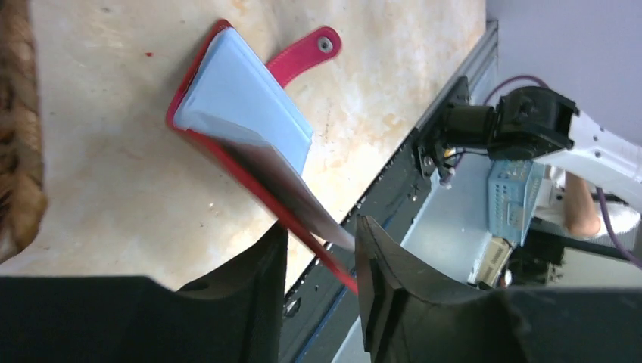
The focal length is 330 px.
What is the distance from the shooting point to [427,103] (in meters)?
0.440

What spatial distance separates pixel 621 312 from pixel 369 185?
32.8 cm

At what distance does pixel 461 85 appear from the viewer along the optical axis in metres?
0.511

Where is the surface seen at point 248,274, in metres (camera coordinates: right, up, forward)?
(-0.020, -0.024, 0.083)

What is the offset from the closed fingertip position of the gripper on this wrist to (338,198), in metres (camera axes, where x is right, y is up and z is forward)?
(0.012, 0.003, 0.165)

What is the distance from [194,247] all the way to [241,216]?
0.124 feet

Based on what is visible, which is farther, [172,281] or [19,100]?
[172,281]

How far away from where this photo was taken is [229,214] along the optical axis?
0.217 m

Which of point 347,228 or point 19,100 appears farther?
point 347,228

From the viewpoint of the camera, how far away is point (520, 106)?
1.280 ft

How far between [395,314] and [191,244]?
158mm

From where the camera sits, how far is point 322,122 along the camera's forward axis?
27.6cm

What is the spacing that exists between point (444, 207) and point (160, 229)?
1.557ft

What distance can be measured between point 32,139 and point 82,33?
0.092m

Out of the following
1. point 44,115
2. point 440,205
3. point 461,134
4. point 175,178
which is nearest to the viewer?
point 44,115

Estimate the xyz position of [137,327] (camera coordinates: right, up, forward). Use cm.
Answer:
(-2.0, -1.5, 3.4)

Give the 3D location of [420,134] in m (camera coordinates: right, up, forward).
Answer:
(0.123, 0.062, 0.427)

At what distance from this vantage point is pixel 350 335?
14.40 inches

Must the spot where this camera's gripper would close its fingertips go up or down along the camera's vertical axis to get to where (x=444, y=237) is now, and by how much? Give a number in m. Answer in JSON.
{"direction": "down", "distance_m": 0.080}

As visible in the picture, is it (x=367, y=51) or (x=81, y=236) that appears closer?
(x=81, y=236)

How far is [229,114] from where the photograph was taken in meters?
0.192

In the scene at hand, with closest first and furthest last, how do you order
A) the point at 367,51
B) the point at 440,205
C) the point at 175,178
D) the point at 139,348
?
the point at 139,348, the point at 175,178, the point at 367,51, the point at 440,205

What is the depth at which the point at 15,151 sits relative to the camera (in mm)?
74

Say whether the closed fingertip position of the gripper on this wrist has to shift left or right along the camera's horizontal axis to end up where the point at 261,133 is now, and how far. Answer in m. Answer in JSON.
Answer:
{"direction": "left", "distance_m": 0.042}

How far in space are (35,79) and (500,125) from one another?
1.433 ft

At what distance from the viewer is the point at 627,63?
563 mm

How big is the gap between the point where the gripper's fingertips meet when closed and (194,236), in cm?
9.5
